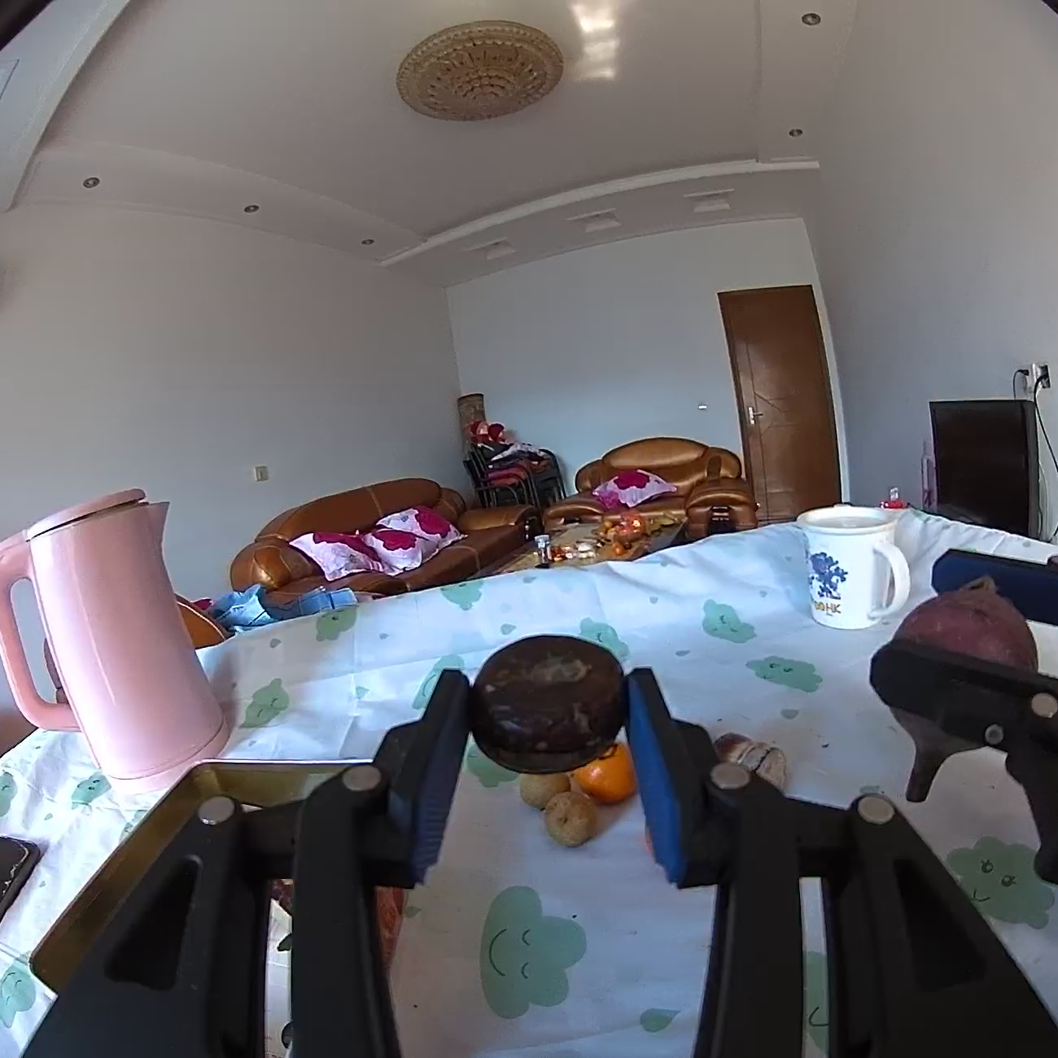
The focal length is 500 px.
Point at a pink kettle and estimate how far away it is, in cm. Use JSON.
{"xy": [146, 710], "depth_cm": 27.8}
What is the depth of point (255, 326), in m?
2.510
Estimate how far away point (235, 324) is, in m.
2.361
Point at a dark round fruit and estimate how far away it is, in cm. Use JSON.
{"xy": [548, 706], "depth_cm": 10.6}
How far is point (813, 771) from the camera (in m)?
0.228
